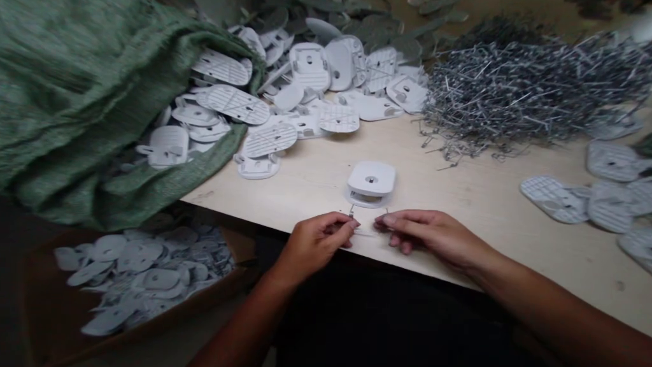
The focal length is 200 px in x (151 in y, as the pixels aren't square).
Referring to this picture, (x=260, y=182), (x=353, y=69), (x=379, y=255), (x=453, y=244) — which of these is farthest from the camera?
(x=353, y=69)

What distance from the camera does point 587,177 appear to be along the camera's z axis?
1.153 feet

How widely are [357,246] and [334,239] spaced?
0.305ft

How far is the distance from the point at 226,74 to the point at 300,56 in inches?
6.74

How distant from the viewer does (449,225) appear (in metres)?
0.248

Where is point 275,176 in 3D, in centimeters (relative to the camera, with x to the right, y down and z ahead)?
(-10.1, -1.7, 42.7)

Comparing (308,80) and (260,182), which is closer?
(260,182)

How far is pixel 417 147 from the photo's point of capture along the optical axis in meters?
0.426

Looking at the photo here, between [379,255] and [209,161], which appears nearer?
[379,255]

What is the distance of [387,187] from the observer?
1.109ft

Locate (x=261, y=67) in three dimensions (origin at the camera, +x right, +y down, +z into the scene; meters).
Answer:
(-0.159, -0.387, 0.540)

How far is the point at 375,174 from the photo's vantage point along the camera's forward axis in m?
0.358

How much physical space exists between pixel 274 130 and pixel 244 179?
0.153 m

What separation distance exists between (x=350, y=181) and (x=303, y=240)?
14.8cm

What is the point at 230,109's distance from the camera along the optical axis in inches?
18.08

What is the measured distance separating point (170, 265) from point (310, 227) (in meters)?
0.841

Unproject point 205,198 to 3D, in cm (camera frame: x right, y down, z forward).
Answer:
(-23.6, 4.3, 42.1)

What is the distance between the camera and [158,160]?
44.7cm

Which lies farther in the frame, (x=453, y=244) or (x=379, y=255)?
(x=379, y=255)

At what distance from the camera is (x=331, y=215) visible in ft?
0.971

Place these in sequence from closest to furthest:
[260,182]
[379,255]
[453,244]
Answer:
[453,244] → [379,255] → [260,182]

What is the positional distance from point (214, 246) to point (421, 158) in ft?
2.836

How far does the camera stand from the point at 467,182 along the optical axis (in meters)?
0.374
